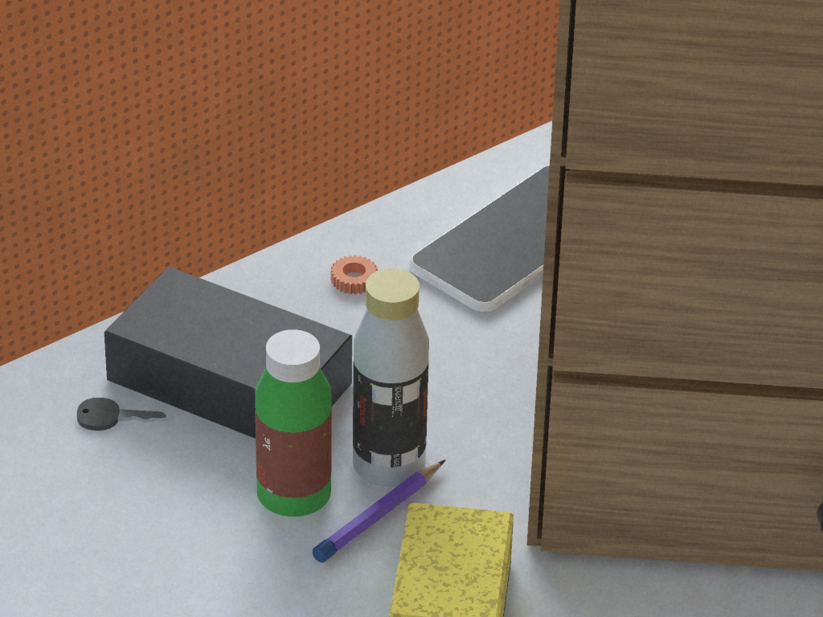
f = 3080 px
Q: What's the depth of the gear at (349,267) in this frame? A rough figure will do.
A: The gear at (349,267) has a depth from the camera of 6 feet.
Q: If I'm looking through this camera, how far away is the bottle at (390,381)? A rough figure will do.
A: The bottle at (390,381) appears at a camera distance of 6 feet.
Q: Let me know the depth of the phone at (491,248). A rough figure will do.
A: The phone at (491,248) is at a depth of 6 feet.
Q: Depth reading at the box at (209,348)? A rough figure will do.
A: The photo places the box at (209,348) at a depth of 6 feet.
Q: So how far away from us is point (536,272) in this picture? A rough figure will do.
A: Relative to the camera, point (536,272) sits at a depth of 6 feet.
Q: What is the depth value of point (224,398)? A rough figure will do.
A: Point (224,398) has a depth from the camera of 6 feet.
